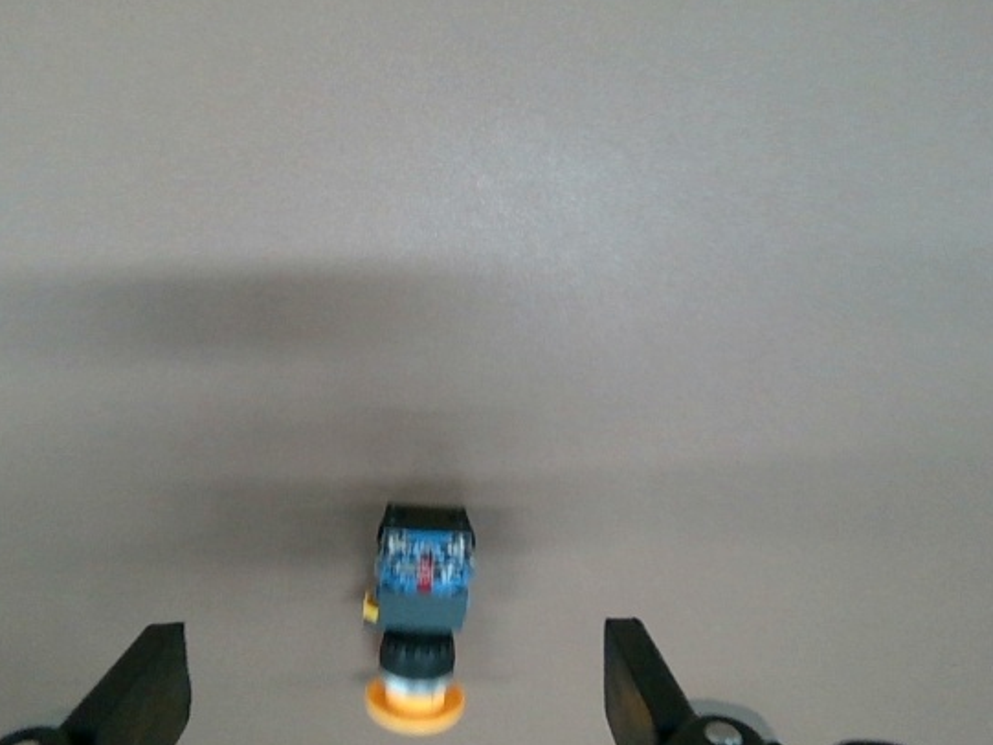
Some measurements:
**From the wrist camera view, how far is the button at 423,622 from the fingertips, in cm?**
9.2

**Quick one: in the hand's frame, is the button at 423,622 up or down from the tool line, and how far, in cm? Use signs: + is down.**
3.8

